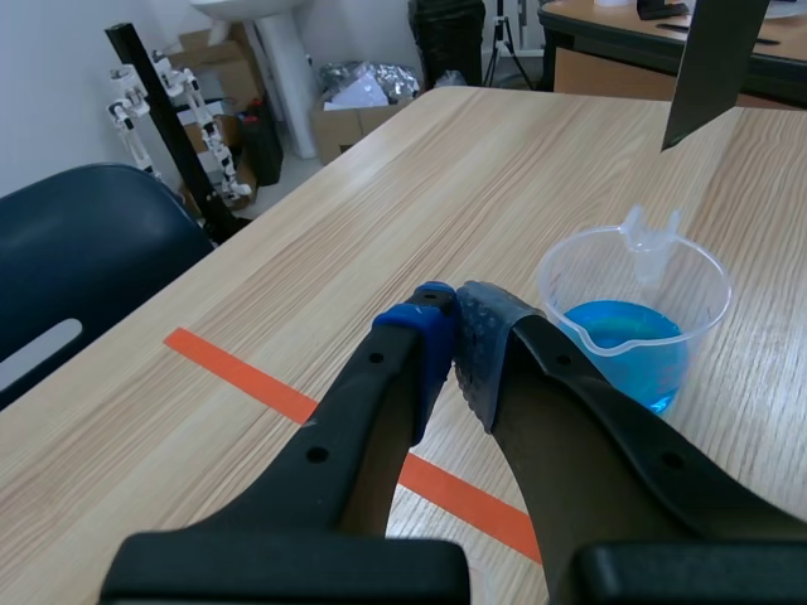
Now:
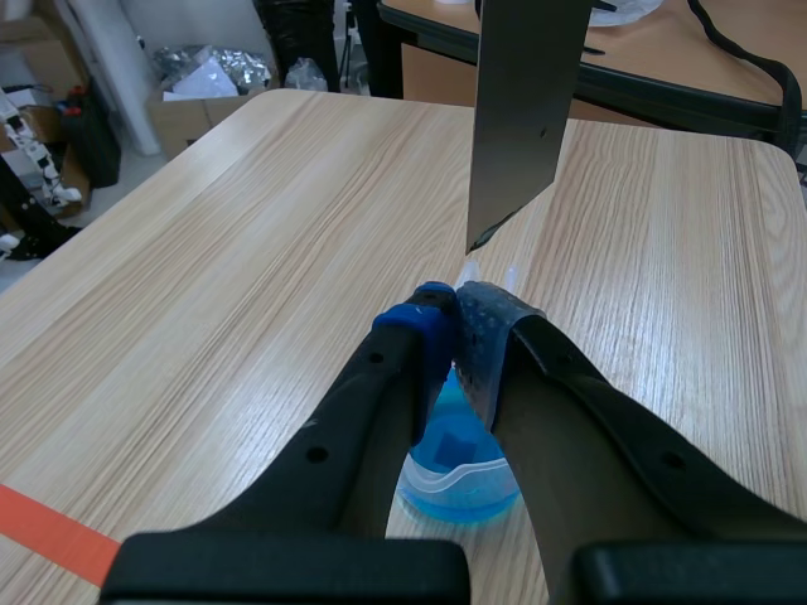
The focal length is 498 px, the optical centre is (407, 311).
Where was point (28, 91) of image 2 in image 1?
[219, 103]
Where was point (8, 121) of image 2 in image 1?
[204, 127]
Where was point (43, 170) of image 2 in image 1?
[224, 168]
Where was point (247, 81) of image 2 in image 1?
[398, 92]
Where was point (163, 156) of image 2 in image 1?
[319, 160]
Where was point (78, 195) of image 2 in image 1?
[249, 191]
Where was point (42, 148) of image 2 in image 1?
[226, 149]
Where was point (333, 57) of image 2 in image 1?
[479, 69]
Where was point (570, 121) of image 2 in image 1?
[736, 108]
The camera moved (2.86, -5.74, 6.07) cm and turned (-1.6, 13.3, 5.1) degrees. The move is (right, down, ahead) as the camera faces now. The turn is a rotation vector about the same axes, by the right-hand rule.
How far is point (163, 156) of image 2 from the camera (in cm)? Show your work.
Same point in image 1: (319, 160)
Lens distortion: small
With the camera's turn undone = (319, 160) rotated by (1.6, -13.3, -5.1) degrees = (176, 147)
Shift in x = 176 - 163 = 13 px
Pixels from centre = 176 - 407 = -231 px
Depth = (focal length · move right - pixels from centre · move ahead) / shift = (498 · 2.86 - (-231) · 6.07) / 13 = (1424.28 - (-1402.17)) / 13 = 2826.45 / 13 = 217.4 cm
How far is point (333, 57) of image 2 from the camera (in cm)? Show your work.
Same point in image 1: (479, 69)
Lens distortion: small
With the camera's turn undone = (479, 69) rotated by (1.6, -13.3, -5.1) degrees = (340, 52)
Shift in x = 340 - 333 = 7 px, too small to triangulate
Estimated depth ≈ 221.2 cm
